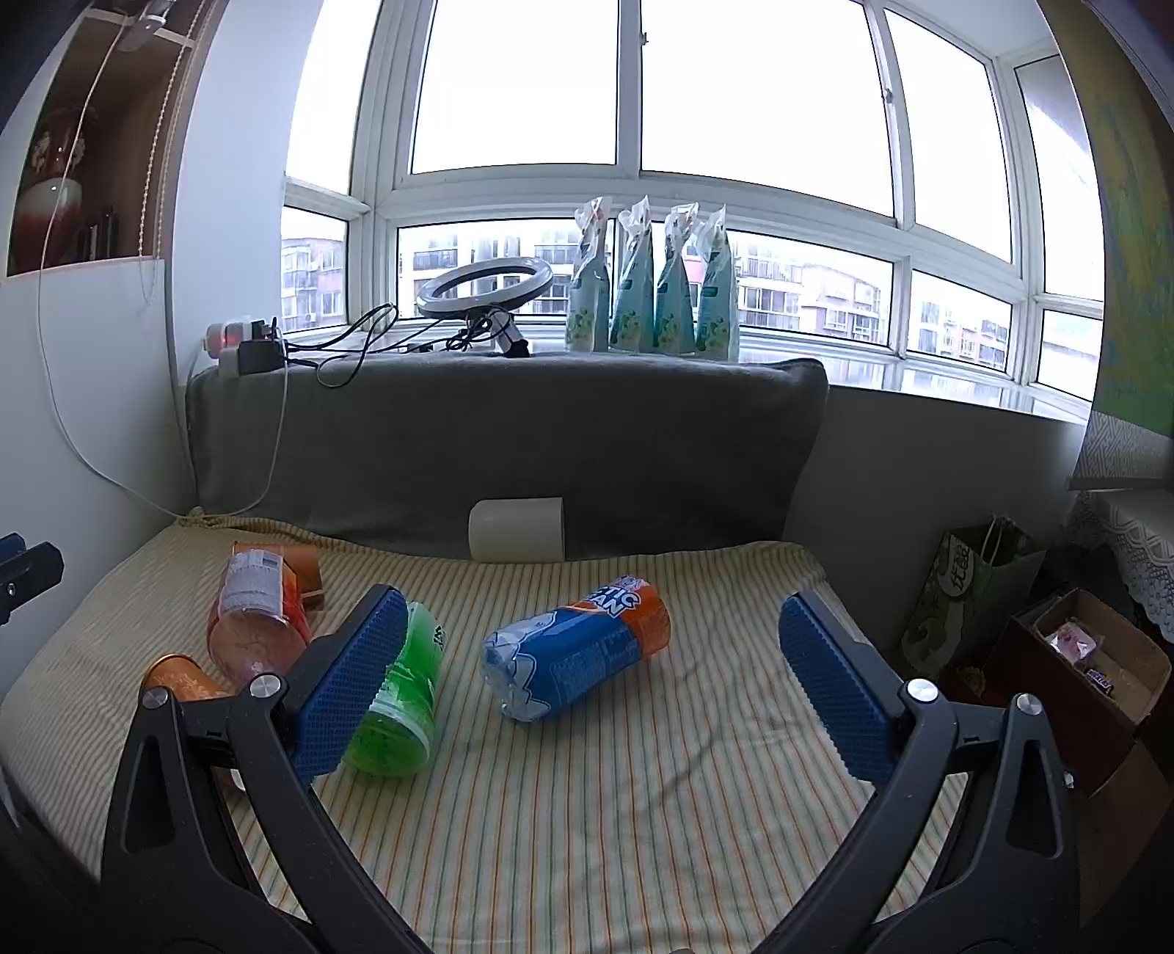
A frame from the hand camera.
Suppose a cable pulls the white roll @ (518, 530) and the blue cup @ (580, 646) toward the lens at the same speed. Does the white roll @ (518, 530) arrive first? no
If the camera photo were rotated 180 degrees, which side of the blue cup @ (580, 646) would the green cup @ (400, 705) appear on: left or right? right
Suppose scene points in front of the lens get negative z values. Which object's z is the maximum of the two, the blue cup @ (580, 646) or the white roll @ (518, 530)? the blue cup
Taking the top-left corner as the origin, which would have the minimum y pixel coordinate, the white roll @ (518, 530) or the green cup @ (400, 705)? the white roll
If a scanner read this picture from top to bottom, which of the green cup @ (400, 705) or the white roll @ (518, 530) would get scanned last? the green cup
